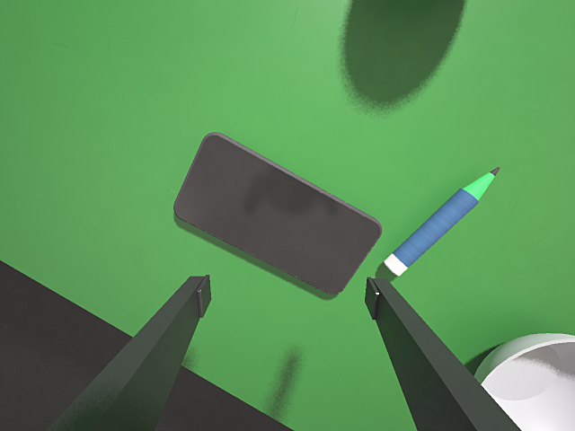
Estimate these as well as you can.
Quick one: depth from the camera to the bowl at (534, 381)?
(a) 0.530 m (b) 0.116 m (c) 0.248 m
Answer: (c) 0.248 m
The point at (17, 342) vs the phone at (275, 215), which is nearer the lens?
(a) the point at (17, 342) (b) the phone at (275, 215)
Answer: (b) the phone at (275, 215)
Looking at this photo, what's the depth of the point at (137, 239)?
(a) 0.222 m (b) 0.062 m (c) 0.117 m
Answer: (a) 0.222 m
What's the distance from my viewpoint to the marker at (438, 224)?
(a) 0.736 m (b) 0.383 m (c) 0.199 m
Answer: (c) 0.199 m
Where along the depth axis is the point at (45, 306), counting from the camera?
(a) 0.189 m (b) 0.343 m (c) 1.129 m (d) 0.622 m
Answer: (c) 1.129 m
